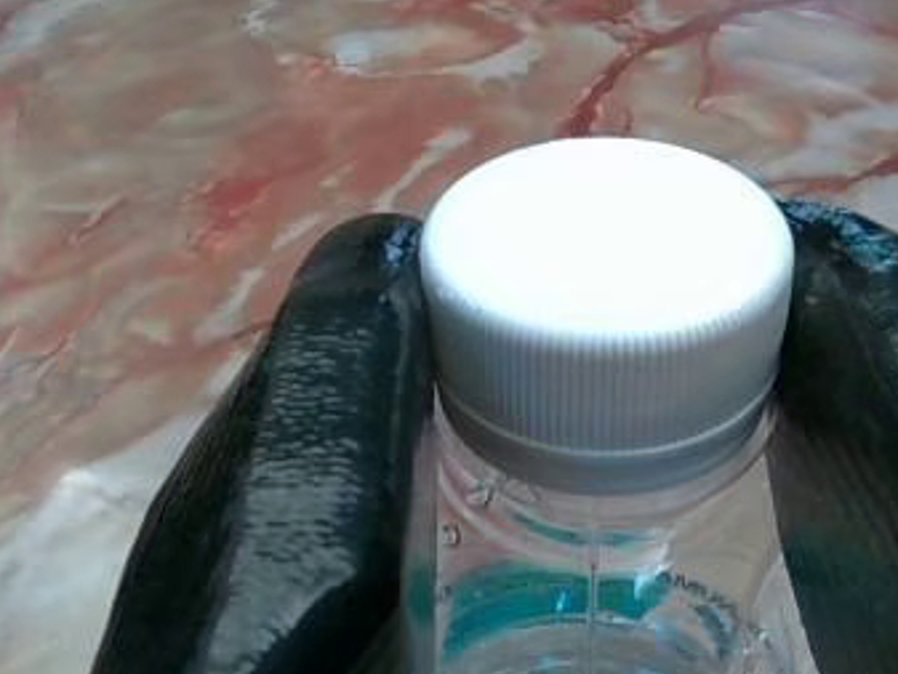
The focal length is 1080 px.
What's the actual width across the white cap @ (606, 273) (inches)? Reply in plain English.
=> Side to side, the width of the white cap @ (606, 273) is about 1.0 inches.
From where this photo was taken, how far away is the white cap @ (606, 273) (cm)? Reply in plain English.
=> The distance from the camera to the white cap @ (606, 273) is 8.0 centimeters.
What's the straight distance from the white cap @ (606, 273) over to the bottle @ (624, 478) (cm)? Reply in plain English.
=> The distance of the white cap @ (606, 273) from the bottle @ (624, 478) is about 1.6 centimeters.
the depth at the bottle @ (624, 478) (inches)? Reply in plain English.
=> The bottle @ (624, 478) is at a depth of 3.2 inches.
